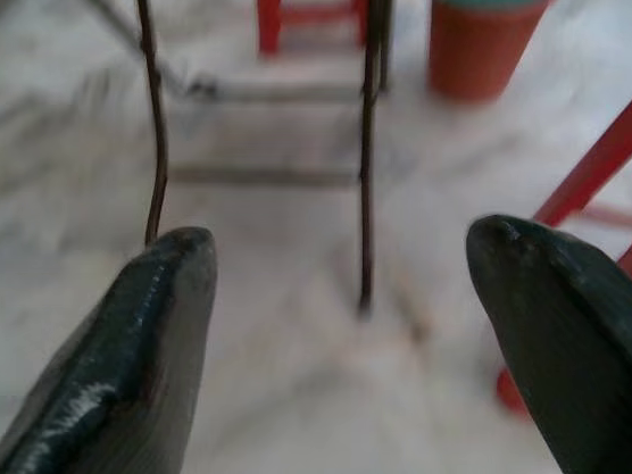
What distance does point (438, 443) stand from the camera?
29.59 inches

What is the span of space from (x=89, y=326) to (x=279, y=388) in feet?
2.626

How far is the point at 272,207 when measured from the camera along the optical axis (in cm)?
98.1

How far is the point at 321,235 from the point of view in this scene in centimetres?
93.9

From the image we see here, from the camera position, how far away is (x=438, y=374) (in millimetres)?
809

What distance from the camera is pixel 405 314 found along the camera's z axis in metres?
0.859

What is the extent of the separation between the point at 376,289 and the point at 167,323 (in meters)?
0.832

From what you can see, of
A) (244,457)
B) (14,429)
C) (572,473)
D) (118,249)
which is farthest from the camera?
(118,249)

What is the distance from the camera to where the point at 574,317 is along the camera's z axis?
6.8 cm

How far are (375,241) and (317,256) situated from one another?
0.391 feet

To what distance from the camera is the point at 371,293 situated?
0.855 meters

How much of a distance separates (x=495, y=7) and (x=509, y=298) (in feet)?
3.268

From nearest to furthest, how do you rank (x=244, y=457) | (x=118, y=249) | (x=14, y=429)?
(x=14, y=429), (x=244, y=457), (x=118, y=249)

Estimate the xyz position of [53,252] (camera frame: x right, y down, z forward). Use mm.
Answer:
(-562, 34, 960)

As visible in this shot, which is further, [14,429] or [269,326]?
[269,326]

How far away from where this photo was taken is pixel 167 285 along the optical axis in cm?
6.8

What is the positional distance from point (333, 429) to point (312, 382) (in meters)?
0.084

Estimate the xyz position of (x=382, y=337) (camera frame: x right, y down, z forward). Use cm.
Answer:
(11.8, 18.0, 84.4)

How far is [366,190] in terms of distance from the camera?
808 mm

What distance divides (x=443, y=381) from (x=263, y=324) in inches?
13.17

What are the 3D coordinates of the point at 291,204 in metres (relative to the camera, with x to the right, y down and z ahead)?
(-0.055, -0.071, 0.983)

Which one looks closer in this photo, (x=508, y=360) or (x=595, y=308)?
(x=595, y=308)

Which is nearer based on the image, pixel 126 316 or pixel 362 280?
pixel 126 316
